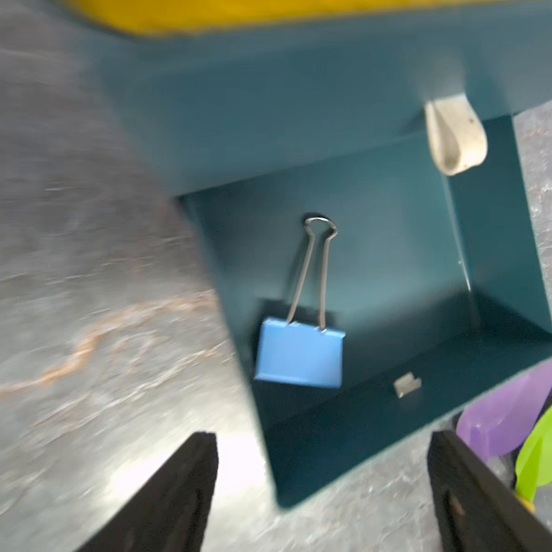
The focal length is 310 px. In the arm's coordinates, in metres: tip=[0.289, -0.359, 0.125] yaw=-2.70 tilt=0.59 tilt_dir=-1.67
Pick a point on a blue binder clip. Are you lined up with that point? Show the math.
Blue binder clip: pixel (300, 349)
Where the gripper would land: (268, 372)
Gap right in the picture ≈ 0.020 m
Gap up in the picture ≈ 0.009 m
Picture right, in the arm's axes = (cos(yaw), sin(yaw)) = (cos(-2.70), sin(-2.70)) = (-0.904, -0.427)
Picture up, in the arm's axes = (-sin(yaw), cos(yaw)) = (0.427, -0.904)
Move = gap right × picture right + gap up × picture up = 0.020 × (-0.904, -0.427) + 0.009 × (0.427, -0.904) = (-0.014, -0.017) m
New position = tip + move = (0.289, -0.359) + (-0.014, -0.017) = (0.275, -0.376) m
Length of the move = √((-0.014)² + (-0.017)²) = 0.022 m
Lined up (within 0.02 m)? 0.022 ≥ 0.02, so no
